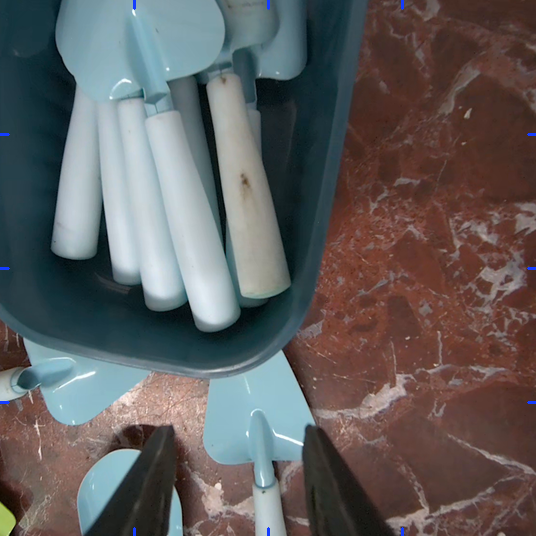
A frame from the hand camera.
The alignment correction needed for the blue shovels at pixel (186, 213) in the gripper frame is twenty-six millimetres to the left and thirty-four millimetres up.
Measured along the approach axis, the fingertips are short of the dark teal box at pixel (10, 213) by ninety-eight millimetres.
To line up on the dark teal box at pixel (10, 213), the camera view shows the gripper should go up.
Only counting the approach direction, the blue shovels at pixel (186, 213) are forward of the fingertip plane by eighty-seven millimetres.
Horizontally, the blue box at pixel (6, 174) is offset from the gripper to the left.
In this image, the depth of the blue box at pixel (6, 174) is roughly one hundred sixty-five millimetres.
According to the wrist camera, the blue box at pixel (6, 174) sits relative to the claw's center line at forty-eight millimetres up.
